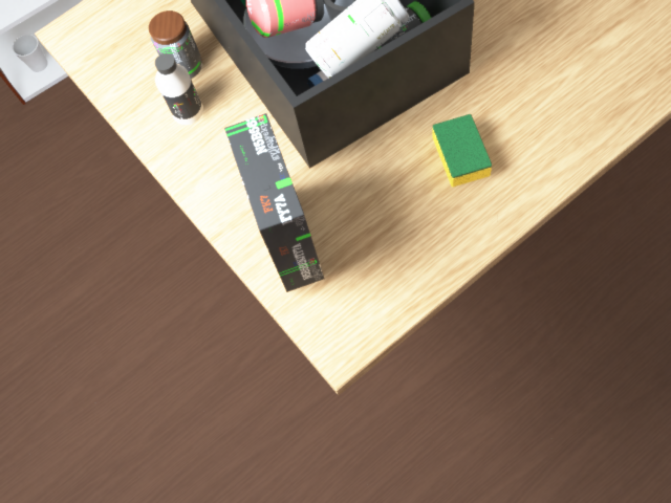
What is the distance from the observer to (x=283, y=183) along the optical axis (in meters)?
1.039

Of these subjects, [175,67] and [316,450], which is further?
[316,450]

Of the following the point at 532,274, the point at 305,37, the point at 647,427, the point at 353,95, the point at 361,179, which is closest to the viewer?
the point at 353,95

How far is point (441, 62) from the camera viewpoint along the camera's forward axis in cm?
125.7

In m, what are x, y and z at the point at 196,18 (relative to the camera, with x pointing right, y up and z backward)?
(-0.238, 0.400, -1.432)

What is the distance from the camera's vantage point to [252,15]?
1250 millimetres

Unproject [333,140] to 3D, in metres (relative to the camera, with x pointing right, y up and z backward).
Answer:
(-0.002, 0.168, -1.266)

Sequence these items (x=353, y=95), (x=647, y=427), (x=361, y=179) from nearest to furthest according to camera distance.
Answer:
1. (x=353, y=95)
2. (x=361, y=179)
3. (x=647, y=427)

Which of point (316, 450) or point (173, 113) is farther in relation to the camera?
point (316, 450)

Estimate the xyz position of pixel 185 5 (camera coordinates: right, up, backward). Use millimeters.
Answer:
(-260, 426, -1446)

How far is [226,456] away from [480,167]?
109.4 cm

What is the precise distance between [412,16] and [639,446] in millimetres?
1188

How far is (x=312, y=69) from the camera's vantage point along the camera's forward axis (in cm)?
136.1

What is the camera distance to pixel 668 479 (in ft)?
6.147

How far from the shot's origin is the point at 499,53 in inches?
52.74

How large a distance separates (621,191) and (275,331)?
3.161 ft

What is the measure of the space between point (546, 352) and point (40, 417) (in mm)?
1259

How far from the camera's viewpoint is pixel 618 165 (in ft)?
7.200

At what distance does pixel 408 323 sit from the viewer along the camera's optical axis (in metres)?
1.176

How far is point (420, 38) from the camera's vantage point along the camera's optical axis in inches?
46.21

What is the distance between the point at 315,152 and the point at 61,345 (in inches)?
46.72

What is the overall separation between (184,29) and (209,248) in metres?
0.994
